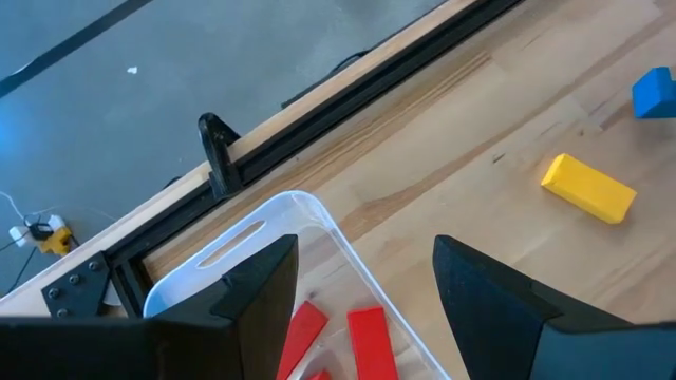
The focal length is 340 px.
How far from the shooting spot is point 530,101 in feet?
1.003

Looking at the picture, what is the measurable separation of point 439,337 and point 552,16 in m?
0.311

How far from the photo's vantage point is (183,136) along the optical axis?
1.323 meters

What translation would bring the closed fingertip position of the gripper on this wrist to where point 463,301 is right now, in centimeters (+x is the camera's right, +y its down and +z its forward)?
(2.2, 0.9, -2.2)

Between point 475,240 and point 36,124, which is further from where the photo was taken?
point 36,124

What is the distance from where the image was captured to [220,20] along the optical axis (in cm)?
141.1

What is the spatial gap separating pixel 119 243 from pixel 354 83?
0.827 ft

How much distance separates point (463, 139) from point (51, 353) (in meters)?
0.311

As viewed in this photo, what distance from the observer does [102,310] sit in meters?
0.295

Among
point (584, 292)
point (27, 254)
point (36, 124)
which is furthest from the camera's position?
point (36, 124)

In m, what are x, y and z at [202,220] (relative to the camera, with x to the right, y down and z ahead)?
(-0.126, 0.025, 0.312)

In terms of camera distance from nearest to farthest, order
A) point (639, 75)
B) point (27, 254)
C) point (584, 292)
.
point (584, 292)
point (639, 75)
point (27, 254)

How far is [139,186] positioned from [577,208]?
1403 millimetres

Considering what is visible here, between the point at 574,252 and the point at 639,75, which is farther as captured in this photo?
the point at 639,75

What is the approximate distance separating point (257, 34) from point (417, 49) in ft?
4.120

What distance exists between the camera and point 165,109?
1354 millimetres

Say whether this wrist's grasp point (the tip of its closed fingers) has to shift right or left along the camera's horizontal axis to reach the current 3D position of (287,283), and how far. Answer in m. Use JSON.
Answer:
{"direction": "left", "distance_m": 0.024}

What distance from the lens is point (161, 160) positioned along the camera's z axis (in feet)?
4.306

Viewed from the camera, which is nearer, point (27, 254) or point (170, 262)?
point (170, 262)

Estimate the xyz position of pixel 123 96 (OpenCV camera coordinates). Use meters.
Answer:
(-0.889, -0.396, 1.387)

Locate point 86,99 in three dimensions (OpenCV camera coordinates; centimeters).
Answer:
(-105.5, -38.8, 140.4)

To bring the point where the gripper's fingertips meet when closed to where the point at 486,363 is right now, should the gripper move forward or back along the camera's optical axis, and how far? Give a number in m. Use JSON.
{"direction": "back", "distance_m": 0.031}

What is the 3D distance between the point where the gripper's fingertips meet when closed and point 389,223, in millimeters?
190

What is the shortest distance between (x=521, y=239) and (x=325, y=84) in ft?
0.721

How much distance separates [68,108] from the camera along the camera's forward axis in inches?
55.34

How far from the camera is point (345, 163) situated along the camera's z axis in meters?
0.311

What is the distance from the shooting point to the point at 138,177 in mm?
1308
